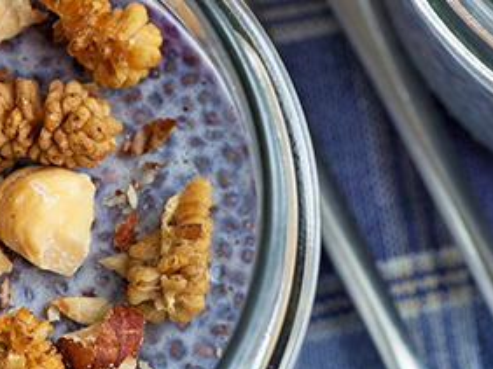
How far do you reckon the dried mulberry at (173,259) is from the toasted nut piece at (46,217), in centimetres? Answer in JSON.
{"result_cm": 1.7}
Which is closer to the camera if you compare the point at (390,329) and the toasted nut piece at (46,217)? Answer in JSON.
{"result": "toasted nut piece at (46,217)"}
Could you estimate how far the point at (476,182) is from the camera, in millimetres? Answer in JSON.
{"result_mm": 231}
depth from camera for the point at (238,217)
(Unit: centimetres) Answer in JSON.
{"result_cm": 19.7}
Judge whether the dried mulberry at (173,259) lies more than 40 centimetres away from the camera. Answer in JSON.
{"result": false}
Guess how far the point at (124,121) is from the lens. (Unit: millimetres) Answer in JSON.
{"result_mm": 198}
